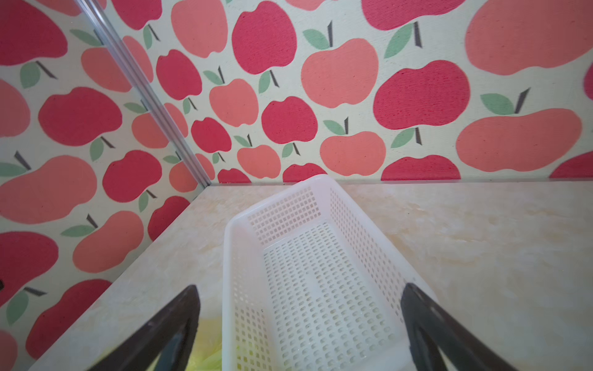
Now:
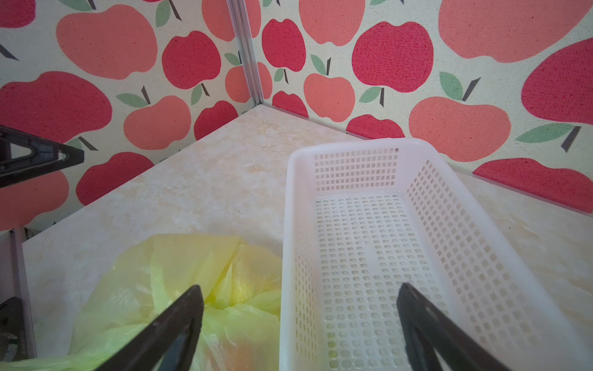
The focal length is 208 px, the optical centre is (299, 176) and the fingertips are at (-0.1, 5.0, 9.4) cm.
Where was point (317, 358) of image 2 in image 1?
out of view
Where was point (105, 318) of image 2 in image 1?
out of view
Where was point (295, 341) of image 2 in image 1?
out of view
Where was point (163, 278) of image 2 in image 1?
out of view
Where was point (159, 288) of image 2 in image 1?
out of view
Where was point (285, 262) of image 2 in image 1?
[225, 321]
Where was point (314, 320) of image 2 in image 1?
[270, 362]
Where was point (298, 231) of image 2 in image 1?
[239, 288]
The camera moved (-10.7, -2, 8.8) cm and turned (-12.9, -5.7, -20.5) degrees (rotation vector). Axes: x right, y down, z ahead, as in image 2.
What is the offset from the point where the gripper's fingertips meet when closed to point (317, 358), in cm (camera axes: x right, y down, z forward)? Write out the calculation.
In image 1: out of view, so can't triangulate
Estimated depth ≈ 25.5 cm
Right of the camera ≈ 2.2 cm
Down from the camera ≈ 21.0 cm
Offset = (right, down, depth) - fingertips = (2.2, 21.0, 25.5) - (-0.1, 5.0, 9.4) = (2.3, 16.0, 16.1) cm
Between the fingers? no
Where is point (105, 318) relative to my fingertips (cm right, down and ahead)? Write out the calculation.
In image 1: out of view, so can't triangulate
Estimated depth ≈ 19.7 cm
Right of the camera ≈ -18.4 cm
Down from the camera ≈ 12.6 cm
Offset = (right, down, depth) - fingertips = (-18.4, 12.6, 19.7) - (-0.1, 5.0, 9.4) = (-18.3, 7.6, 10.3) cm
Between the fingers? no
